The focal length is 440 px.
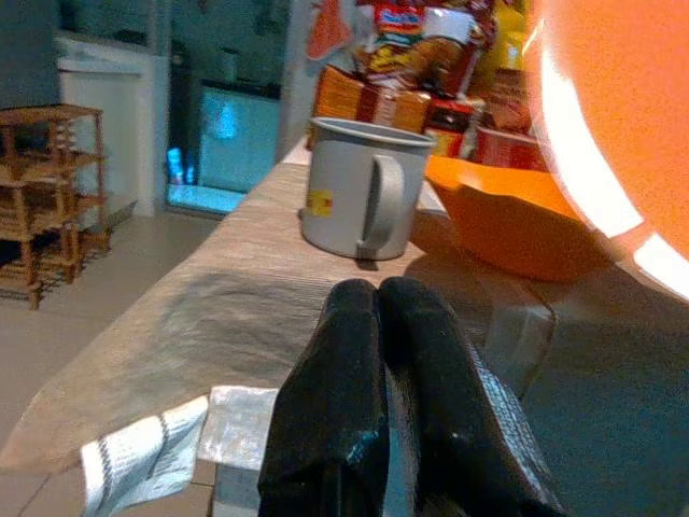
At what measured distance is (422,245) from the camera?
1.044ft

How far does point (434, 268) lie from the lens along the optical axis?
281mm

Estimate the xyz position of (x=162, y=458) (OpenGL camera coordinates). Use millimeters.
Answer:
(-100, -108, -239)

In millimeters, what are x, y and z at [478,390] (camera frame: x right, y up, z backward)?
(19, -19, -63)

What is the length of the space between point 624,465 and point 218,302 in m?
0.29

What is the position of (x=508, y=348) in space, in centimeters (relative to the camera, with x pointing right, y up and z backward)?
(9.2, -5.2, -25.4)

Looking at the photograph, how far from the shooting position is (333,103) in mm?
594

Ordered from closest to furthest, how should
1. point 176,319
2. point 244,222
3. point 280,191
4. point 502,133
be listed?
1. point 176,319
2. point 244,222
3. point 280,191
4. point 502,133

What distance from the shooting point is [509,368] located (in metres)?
0.26

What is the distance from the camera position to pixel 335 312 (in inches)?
3.11

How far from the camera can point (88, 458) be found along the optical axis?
0.680 ft

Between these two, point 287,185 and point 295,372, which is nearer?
point 295,372

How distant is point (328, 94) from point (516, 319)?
0.44 metres

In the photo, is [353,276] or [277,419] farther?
[353,276]

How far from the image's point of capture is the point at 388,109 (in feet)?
1.92

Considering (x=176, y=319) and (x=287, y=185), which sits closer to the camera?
(x=176, y=319)

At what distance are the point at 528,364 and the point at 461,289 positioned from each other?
5.9cm

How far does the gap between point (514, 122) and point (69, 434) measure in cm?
51.5

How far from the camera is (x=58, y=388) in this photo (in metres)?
0.23

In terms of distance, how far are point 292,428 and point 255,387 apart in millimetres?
218

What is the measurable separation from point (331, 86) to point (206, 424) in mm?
464

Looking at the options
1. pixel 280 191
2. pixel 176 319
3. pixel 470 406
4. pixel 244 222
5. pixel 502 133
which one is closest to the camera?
pixel 470 406

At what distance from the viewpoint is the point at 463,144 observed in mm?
565
